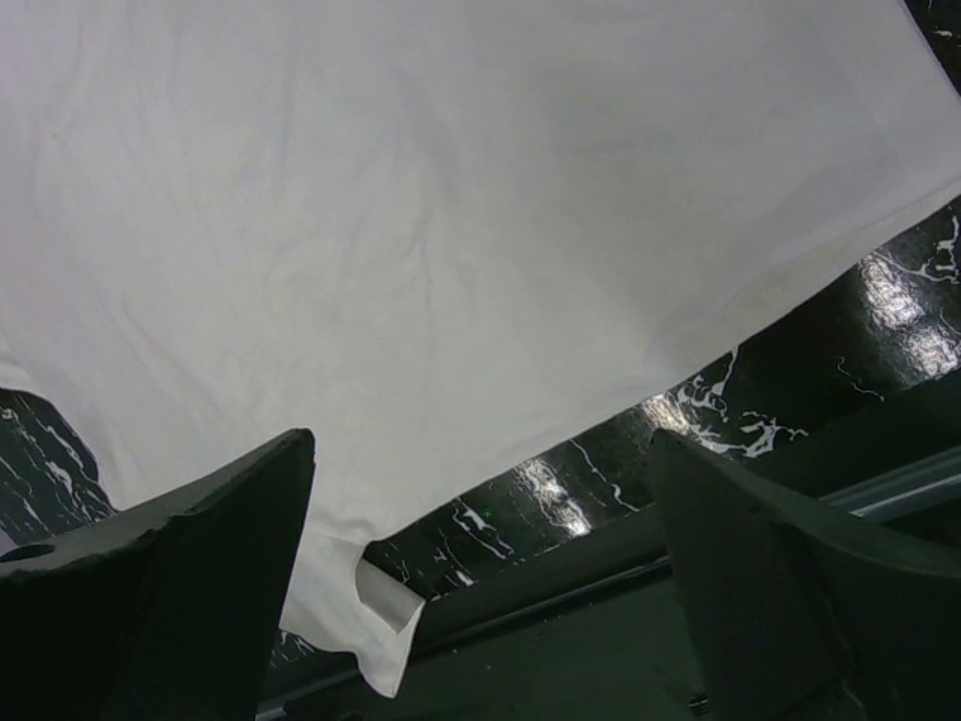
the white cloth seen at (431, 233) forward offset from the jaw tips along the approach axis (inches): 6.5
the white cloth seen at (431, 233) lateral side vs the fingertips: left
